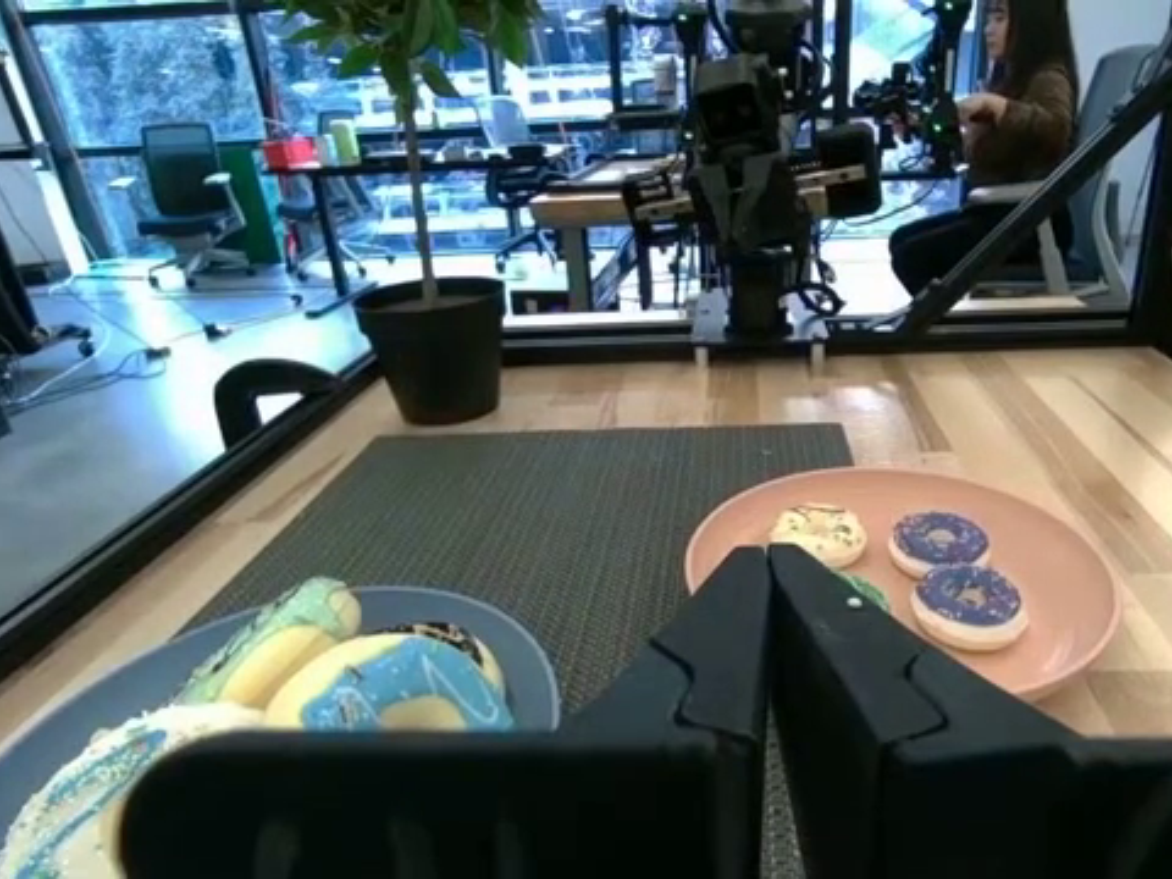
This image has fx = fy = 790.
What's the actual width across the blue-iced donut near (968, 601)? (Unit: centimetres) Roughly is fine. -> Maybe 4 cm.
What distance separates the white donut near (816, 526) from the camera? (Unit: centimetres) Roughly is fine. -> About 39 cm.
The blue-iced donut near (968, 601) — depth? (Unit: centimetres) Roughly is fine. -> Roughly 34 cm from the viewpoint.
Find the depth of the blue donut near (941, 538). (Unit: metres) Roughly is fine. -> That's 0.39 m.
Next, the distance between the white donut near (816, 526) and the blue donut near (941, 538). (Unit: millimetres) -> About 61 mm.
